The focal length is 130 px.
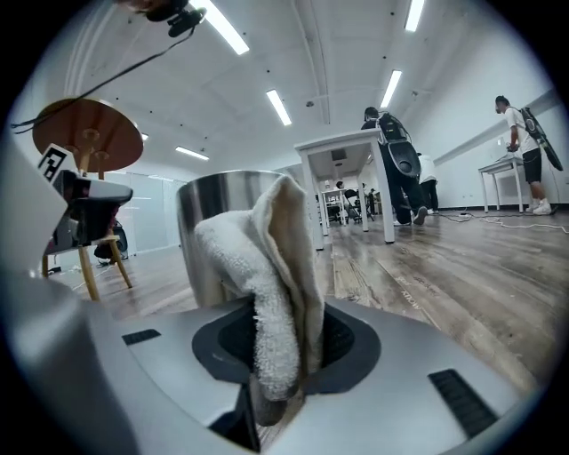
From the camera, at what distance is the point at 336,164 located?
3.222ft

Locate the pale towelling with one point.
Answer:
(267, 266)

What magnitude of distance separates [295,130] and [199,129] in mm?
3227

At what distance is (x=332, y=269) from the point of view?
0.540 m

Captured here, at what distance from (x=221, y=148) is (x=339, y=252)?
5.836 m

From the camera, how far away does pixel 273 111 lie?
3.203 m

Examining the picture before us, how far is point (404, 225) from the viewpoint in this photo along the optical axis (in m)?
1.339

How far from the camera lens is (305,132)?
4047 millimetres

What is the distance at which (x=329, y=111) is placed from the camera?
3181 mm

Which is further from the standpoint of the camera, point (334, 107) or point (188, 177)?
point (188, 177)

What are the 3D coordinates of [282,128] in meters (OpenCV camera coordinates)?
(-0.163, -3.373, 3.973)

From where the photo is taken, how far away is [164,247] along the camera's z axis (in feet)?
10.822

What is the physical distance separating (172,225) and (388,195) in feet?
17.465

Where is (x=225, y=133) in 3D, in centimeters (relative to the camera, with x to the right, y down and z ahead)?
(-211.9, -321.3, 382.5)

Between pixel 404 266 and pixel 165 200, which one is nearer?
pixel 404 266

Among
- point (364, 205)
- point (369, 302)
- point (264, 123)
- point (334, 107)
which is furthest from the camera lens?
point (264, 123)

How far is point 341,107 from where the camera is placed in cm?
296.6

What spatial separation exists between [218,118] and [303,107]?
253.6 cm
